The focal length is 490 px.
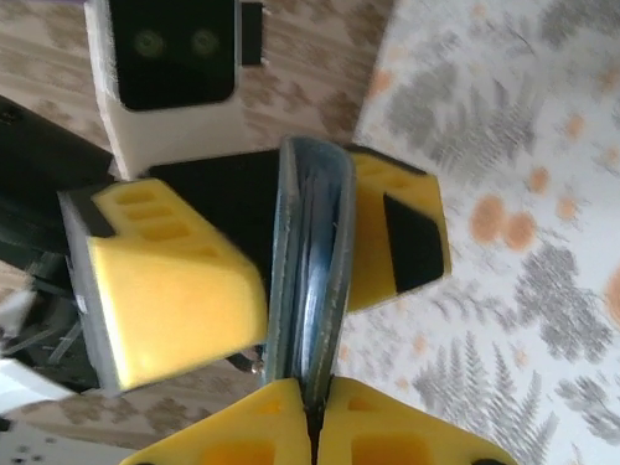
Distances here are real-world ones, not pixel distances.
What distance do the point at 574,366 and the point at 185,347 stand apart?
0.269 m

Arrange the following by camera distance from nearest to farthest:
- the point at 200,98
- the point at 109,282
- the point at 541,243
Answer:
the point at 109,282, the point at 200,98, the point at 541,243

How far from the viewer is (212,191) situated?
0.164 meters

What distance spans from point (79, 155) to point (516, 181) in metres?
0.304

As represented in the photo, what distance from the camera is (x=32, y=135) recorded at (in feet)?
0.669

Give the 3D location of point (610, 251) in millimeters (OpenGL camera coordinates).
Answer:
(176, -11, -282)

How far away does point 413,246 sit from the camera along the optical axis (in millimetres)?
124

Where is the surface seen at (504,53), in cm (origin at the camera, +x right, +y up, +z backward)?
(17.1, 15.7, -42.0)

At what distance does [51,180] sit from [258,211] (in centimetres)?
10.0

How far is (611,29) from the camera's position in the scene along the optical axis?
0.314 meters

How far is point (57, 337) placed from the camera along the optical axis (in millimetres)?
256

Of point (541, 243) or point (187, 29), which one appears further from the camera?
point (541, 243)

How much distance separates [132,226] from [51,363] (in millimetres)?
209

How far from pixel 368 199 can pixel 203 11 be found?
81 mm

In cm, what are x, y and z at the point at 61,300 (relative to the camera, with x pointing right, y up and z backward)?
(-13.4, -3.7, -25.9)

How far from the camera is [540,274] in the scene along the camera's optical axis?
0.329 metres

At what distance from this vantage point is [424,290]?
1.496ft

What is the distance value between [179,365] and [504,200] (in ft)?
1.101

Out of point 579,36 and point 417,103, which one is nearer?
point 579,36

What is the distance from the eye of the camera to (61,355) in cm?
26.4

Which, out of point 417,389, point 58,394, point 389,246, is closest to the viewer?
point 389,246

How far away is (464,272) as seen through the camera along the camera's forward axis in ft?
1.335

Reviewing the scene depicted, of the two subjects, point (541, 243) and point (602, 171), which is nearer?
point (602, 171)
